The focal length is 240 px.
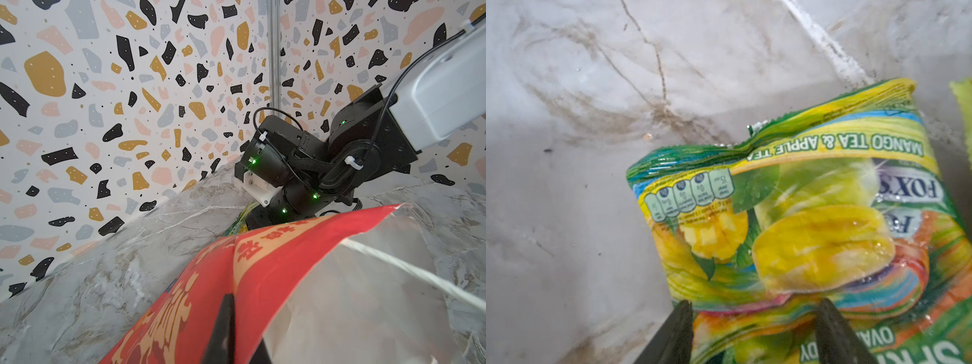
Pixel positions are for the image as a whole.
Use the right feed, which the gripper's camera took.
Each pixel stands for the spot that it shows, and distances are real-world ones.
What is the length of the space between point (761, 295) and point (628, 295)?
0.262 ft

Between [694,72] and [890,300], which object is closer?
[890,300]

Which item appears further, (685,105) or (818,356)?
(685,105)

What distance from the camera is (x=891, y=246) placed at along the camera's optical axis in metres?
0.075

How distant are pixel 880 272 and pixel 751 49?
118 mm

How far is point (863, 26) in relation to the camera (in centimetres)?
12.3

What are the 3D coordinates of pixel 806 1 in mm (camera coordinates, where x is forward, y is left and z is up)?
(131, -44, 95)

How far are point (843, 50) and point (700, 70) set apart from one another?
7.9 cm

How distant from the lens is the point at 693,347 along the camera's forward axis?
3.57 inches

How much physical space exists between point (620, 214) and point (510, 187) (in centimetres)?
6.8

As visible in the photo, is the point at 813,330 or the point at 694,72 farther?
the point at 694,72

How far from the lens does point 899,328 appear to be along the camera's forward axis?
0.074m

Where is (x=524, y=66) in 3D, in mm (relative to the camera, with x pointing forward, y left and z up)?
(159, 122, 66)

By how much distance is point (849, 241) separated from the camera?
0.253 feet

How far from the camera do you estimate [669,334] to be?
7.9cm

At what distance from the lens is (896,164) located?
0.259 ft

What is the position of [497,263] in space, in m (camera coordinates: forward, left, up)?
(0.148, 0.124, -0.041)

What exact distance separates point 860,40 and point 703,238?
0.411 feet

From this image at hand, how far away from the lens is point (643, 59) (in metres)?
0.145

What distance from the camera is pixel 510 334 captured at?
0.465 ft

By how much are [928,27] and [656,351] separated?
0.181 meters
